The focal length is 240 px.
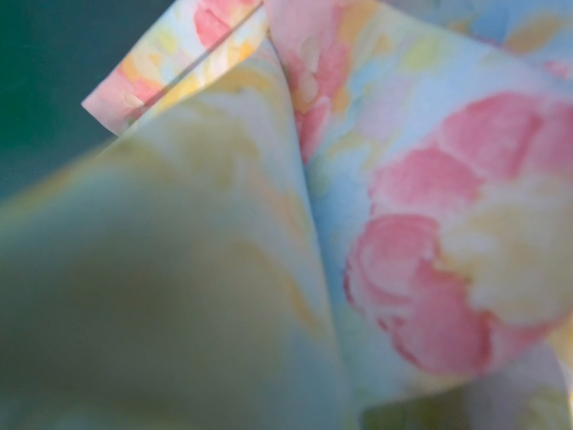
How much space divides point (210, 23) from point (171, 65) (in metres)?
0.027

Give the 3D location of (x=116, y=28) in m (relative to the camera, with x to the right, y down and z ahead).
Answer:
(-0.076, -0.079, 0.107)

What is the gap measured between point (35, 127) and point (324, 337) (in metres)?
0.219

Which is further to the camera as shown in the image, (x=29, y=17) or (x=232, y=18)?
(x=29, y=17)

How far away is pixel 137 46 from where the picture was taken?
10.7cm

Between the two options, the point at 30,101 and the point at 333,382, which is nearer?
the point at 333,382

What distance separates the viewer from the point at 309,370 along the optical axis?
6.2cm

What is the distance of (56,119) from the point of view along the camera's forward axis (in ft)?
0.502

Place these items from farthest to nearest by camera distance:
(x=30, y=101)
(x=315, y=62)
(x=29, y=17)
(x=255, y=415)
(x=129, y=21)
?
1. (x=30, y=101)
2. (x=29, y=17)
3. (x=129, y=21)
4. (x=315, y=62)
5. (x=255, y=415)

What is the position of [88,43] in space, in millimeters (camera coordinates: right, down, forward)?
(-96, -78, 117)

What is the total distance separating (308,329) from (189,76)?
0.107m

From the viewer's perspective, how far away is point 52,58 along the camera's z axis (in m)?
0.131

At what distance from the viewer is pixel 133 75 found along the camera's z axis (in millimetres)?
116

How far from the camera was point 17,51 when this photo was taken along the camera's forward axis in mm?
138

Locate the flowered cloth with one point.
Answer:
[435,223]

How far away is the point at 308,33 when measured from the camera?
0.252 feet

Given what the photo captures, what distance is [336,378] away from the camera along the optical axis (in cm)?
6.7
